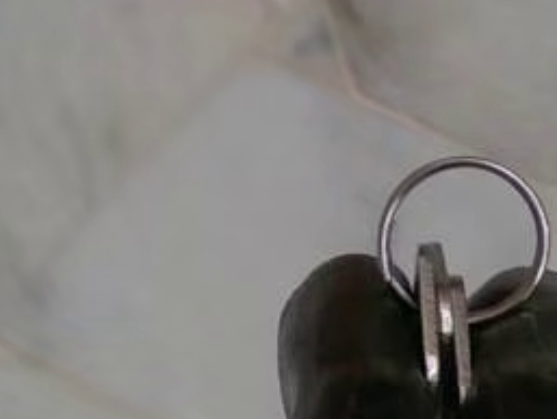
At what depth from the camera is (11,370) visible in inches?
26.89

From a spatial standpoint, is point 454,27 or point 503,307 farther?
point 454,27

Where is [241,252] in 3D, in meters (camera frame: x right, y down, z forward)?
(-0.027, 0.034, 0.683)

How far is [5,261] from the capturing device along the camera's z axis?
2.350ft

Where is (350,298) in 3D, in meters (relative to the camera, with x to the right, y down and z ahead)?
(0.007, 0.009, 0.088)

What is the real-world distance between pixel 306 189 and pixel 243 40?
0.13 meters

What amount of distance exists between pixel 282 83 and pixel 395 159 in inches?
4.23

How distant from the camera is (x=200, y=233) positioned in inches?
27.28

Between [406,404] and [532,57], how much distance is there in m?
0.63

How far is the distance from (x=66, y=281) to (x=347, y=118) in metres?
0.25

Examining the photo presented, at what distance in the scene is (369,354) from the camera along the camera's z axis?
0.08 m

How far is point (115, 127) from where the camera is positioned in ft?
2.37

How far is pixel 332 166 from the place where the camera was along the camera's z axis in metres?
0.68

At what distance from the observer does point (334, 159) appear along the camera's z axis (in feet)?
2.24

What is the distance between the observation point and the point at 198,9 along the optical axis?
0.72 metres

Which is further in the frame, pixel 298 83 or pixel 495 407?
pixel 298 83

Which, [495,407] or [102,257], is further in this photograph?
[102,257]

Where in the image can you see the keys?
(460, 242)
